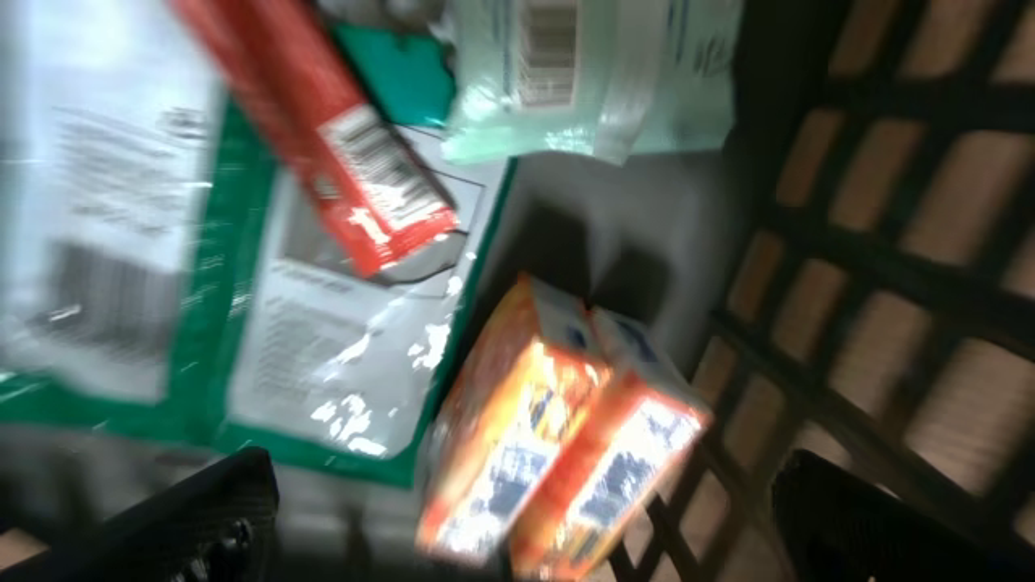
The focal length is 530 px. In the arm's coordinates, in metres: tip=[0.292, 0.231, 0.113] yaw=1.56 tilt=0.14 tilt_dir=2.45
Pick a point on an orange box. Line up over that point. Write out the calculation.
Orange box: at (534, 374)
Spot straight below the gripper: (501, 353)
Error right in the picture: about 0.007 m
Error up in the picture: about -0.002 m
Picture right, in the arm's axes = (cos(yaw), sin(yaw)) = (cos(1.56), sin(1.56)) = (0.011, 1.000)
Picture up, in the arm's axes = (-sin(yaw), cos(yaw)) = (-1.000, 0.011)
Move = error right * picture right + error up * picture up = 0.007 * (0.011, 1.000) + (-0.002) * (-1.000, 0.011) = (0.002, 0.007) m
Goal = tip + move = (0.292, 0.231) + (0.002, 0.007) = (0.294, 0.238) m
Distance to move = sqrt(0.002^2 + 0.007^2) = 0.007 m
Lined up before moving (within 0.02 m)? 0.007 < 0.02, so yes
